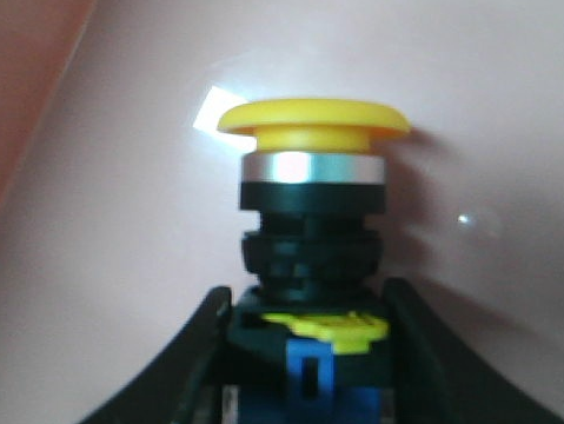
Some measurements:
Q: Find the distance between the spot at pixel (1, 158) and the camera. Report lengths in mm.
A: Approximately 142 mm.
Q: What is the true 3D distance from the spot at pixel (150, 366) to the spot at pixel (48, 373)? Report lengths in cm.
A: Approximately 7.4 cm.
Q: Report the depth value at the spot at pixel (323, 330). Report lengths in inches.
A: Approximately 3.7 in.
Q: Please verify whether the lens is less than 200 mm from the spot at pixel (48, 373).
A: Yes.
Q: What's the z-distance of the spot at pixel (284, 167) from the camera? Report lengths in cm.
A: Approximately 10.2 cm.
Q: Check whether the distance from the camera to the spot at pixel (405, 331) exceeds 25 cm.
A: No.
